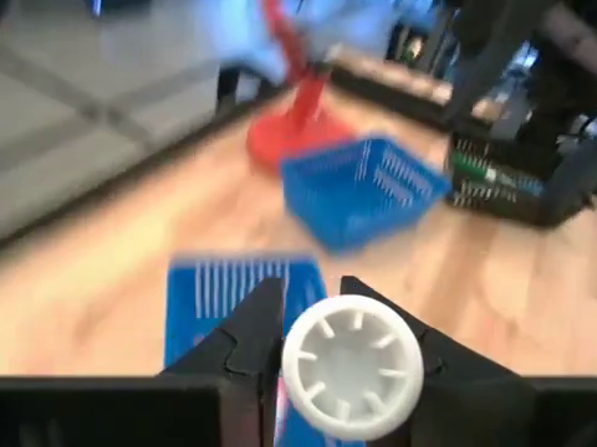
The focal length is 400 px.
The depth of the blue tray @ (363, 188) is 19 inches.
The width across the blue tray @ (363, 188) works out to 6 inches.
